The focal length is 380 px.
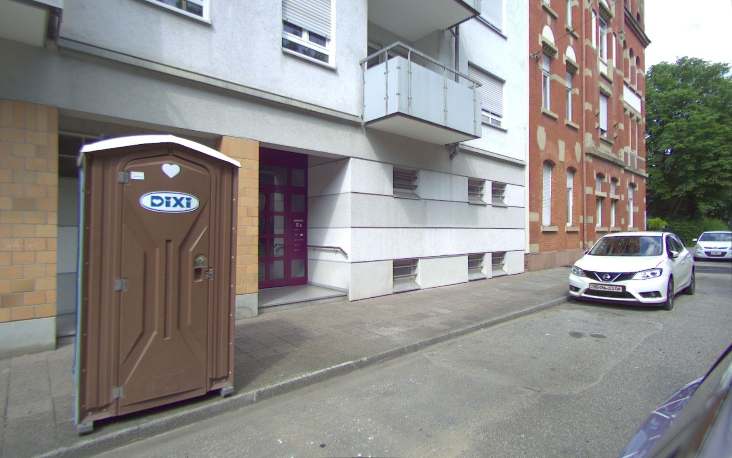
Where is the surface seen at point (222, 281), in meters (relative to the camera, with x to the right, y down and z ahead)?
(-2.18, 0.85, 5.93)

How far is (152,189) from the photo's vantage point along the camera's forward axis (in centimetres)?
299

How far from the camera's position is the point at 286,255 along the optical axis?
8.40 m

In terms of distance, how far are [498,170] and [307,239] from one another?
20.9ft

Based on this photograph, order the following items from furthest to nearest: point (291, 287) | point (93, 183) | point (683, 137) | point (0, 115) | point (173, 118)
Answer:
point (683, 137) > point (291, 287) > point (173, 118) > point (0, 115) > point (93, 183)

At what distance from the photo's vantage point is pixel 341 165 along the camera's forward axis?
7844mm

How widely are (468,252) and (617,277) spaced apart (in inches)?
142

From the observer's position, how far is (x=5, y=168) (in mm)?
4241

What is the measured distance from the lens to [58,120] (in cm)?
467

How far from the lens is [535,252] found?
13.0 metres

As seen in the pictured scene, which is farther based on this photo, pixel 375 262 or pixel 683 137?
pixel 683 137

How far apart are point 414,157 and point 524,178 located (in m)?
5.54

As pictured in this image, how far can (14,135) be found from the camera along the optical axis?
4.29 metres

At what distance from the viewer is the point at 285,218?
828cm

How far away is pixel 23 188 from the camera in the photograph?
14.2ft

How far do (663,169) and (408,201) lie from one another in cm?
3718

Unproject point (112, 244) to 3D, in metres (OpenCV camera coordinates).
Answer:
(-1.87, 0.15, 2.84)

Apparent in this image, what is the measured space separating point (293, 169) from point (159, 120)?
415cm

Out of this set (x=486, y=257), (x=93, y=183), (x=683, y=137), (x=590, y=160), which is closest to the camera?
(x=93, y=183)

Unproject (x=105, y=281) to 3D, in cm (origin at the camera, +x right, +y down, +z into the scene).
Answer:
(-190, 40, 281)

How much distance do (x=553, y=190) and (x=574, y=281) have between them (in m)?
7.28

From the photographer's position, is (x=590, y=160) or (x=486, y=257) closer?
(x=486, y=257)

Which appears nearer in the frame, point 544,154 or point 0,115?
point 0,115
